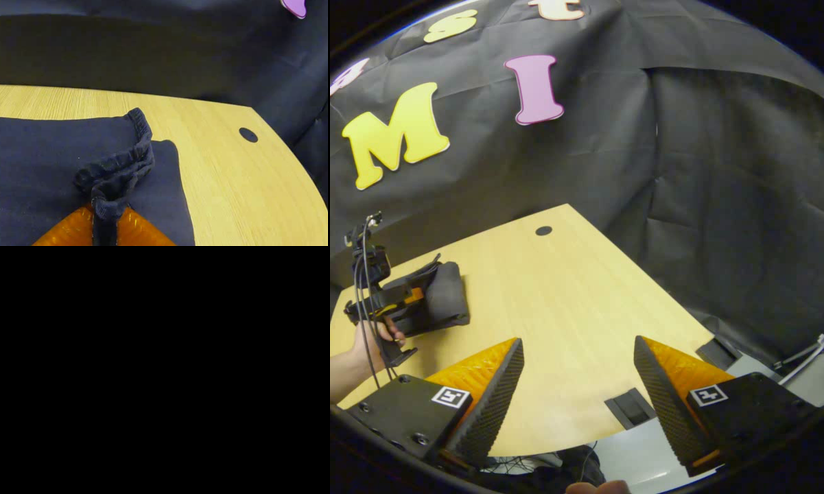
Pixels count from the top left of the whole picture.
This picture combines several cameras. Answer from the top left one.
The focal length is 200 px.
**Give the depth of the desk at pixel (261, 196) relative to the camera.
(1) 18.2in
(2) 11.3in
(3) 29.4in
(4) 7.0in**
2

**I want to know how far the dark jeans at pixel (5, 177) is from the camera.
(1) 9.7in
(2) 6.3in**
2

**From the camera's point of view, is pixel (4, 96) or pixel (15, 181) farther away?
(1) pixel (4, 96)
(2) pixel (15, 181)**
1

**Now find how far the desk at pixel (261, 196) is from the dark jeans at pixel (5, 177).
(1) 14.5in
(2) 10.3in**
1

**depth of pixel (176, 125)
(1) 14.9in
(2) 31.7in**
1

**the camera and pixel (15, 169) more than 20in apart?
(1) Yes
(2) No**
2

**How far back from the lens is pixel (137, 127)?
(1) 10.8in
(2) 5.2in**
1

